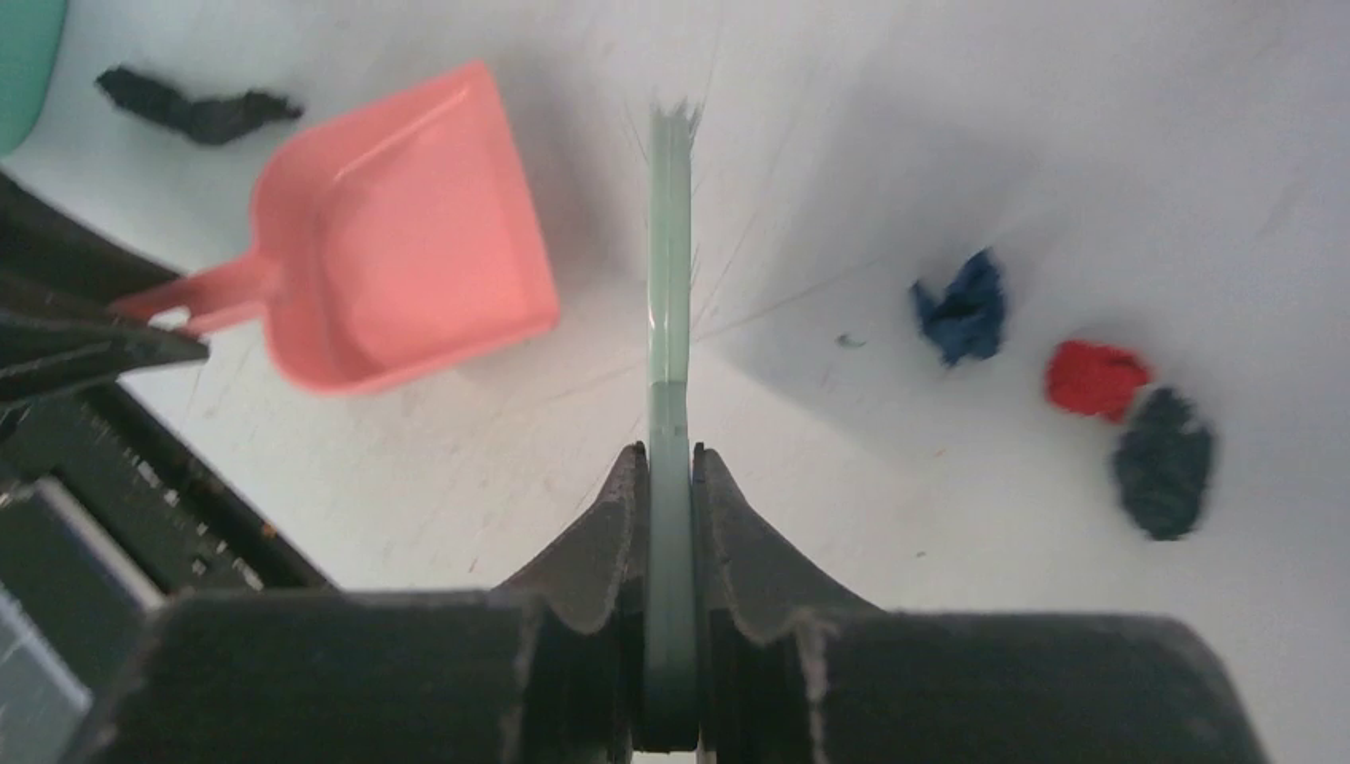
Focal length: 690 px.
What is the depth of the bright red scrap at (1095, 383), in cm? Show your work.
Actual span ≈ 3.0 cm
Edges: (1088, 415), (1105, 344)
Span in the image = √((1105 − 1088)² + (415 − 344)²) = 73 px
Distance = focal length × actual span / span in the image = 690 × 3.0 / 73 = 28.4 cm
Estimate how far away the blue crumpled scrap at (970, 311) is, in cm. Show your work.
Actual span ≈ 3.4 cm
Edges: (924, 334), (1003, 295)
Span in the image = √((1003 − 924)² + (334 − 295)²) = 88 px
Distance = focal length × actual span / span in the image = 690 × 3.4 / 88 = 26.7 cm
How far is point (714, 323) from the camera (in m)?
0.331
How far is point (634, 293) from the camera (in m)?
0.344
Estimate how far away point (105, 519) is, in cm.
40.9
